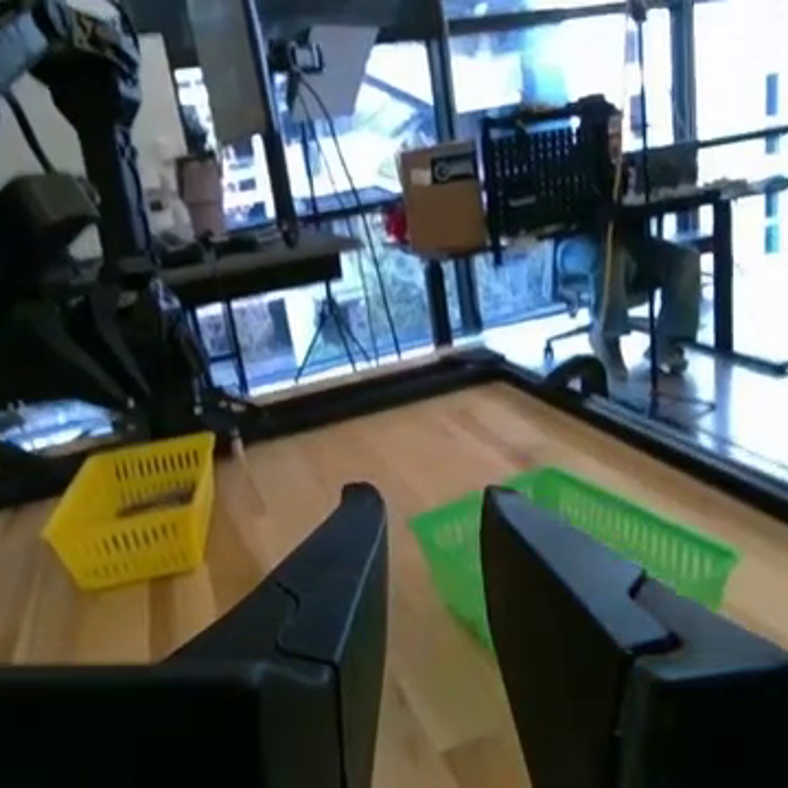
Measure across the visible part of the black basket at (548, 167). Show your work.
Actual span ~ 40.9 cm
Opposite edges: (546, 109), (557, 231)
Span in pixels = sqrt((557 - 546)**2 + (231 - 109)**2) = 122 px
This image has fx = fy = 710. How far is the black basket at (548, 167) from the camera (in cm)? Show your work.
Depth = focal length * actual span / span in pixels = 710 * 40.9 / 122 = 238.0 cm
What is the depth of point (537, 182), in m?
2.428
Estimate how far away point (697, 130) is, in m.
4.107
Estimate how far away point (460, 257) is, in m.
2.529
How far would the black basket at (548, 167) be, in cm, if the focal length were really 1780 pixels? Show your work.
Depth = focal length * actual span / span in pixels = 1780 * 40.9 / 122 = 596.7 cm
